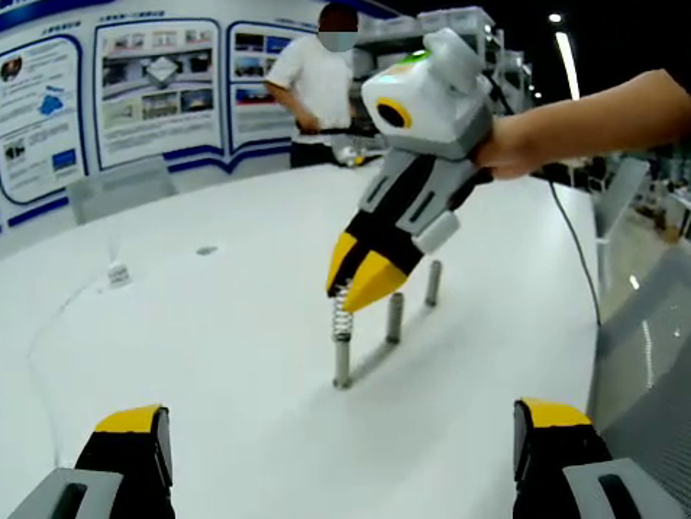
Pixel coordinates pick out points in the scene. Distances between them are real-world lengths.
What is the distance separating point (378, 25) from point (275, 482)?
319.1 centimetres

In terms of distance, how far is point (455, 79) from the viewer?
15.2 cm

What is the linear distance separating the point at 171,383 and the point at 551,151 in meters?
0.397

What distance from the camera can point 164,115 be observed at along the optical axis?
1.677m

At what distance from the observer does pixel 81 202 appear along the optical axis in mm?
720

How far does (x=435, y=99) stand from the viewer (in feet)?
0.529

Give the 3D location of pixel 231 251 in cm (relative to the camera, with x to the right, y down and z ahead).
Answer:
(-20.4, -1.5, 52.2)

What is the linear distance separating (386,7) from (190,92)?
257.0 cm

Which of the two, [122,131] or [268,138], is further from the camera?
[268,138]

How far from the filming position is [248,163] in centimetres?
232.4

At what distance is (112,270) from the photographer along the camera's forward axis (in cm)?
37.4

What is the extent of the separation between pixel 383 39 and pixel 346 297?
9.588 feet

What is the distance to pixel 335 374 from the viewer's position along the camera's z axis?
0.258m

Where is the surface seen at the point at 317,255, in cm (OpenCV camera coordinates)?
(-4.5, -0.6, 50.6)

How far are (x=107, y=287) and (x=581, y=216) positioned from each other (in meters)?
1.262

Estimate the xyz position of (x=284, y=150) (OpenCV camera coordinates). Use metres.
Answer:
(-0.526, -0.958, 2.528)

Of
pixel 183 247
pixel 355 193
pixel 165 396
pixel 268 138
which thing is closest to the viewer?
pixel 165 396

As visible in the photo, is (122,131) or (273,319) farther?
(122,131)

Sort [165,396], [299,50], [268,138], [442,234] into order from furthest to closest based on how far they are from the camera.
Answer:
[268,138] > [299,50] > [165,396] > [442,234]

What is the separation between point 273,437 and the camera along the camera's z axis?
20.9cm

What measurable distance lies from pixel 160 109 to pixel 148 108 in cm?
8.9

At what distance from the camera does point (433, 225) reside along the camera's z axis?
7.42 inches

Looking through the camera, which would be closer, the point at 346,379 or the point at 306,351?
the point at 346,379
